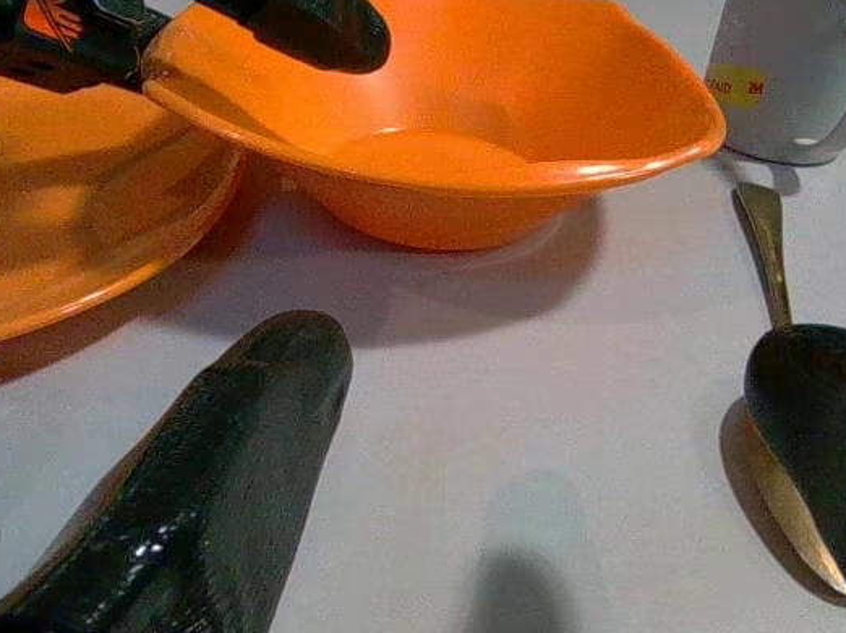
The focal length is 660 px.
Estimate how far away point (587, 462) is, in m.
0.158
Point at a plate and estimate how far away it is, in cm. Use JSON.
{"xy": [101, 186], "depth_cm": 23.1}
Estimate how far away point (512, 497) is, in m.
0.148
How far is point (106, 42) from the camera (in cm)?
15.5
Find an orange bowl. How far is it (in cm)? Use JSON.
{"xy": [516, 106], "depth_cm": 28.3}
